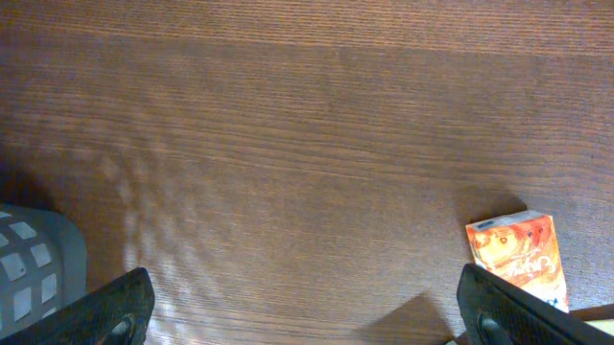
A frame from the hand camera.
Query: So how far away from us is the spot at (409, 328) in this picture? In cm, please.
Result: 27.4 centimetres.
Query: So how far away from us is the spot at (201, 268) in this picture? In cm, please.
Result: 29.4 centimetres.
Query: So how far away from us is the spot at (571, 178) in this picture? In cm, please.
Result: 23.9 centimetres.
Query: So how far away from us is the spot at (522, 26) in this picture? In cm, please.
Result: 22.9 centimetres.
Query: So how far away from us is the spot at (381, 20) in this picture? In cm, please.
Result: 24.2 centimetres.
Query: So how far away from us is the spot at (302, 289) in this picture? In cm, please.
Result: 28.3 centimetres.
